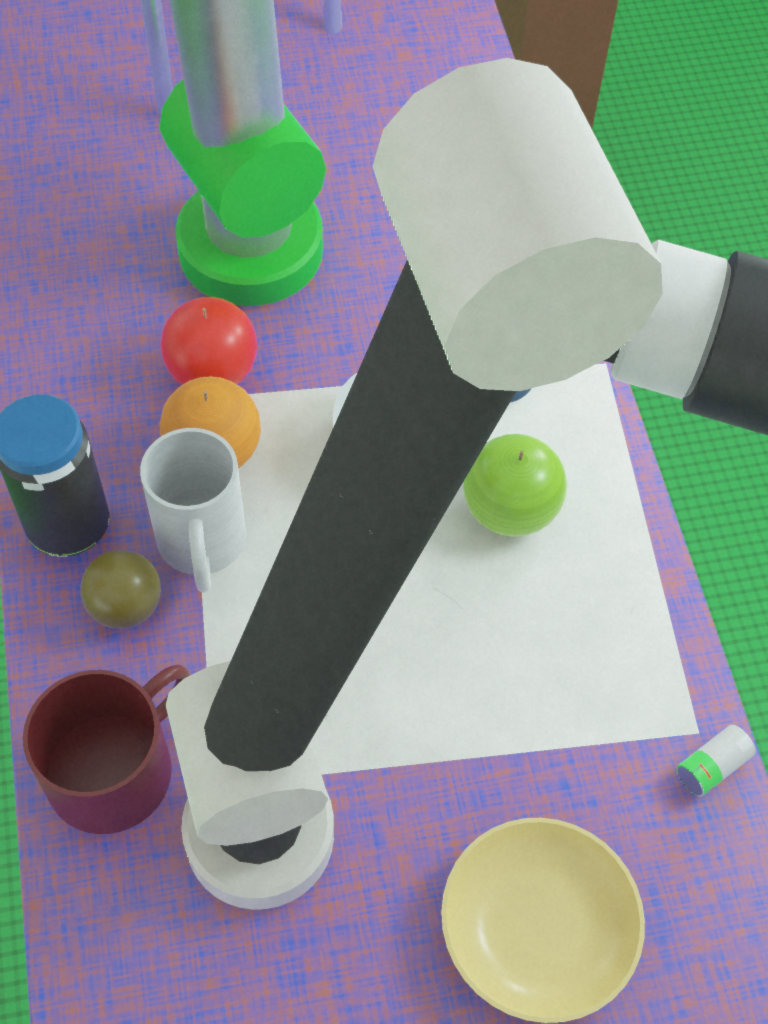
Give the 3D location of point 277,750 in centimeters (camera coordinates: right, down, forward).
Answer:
(-5.6, 12.6, 74.1)

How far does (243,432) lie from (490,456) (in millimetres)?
185

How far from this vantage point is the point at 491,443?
1.035 meters

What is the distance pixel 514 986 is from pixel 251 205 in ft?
1.966

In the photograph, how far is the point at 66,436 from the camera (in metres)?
0.950

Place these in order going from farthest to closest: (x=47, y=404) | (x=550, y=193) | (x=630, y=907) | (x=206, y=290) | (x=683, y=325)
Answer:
(x=206, y=290) → (x=47, y=404) → (x=630, y=907) → (x=683, y=325) → (x=550, y=193)

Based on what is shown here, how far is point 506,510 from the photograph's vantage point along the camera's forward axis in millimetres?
1016

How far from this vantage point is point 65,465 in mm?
956

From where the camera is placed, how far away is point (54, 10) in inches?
53.33

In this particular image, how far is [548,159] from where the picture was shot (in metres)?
0.444

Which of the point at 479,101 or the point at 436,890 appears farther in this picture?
the point at 436,890

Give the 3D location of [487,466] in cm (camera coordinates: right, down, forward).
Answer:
(7.6, -3.3, 102.1)

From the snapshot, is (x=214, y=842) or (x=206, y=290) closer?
(x=214, y=842)

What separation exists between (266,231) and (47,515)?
0.965ft

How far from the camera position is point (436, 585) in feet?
3.423

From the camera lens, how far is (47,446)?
945mm

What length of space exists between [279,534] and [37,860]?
29.4 cm
